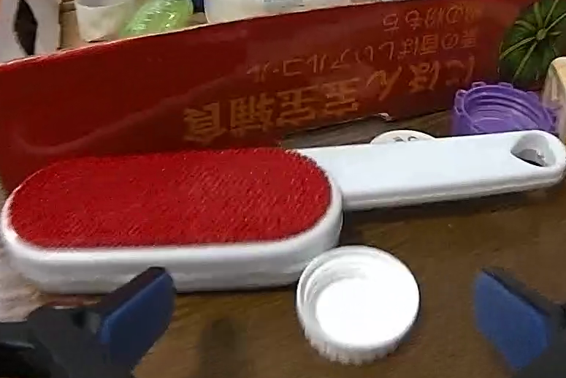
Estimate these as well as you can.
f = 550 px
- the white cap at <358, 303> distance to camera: 17.4cm.
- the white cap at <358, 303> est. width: 4.1cm.
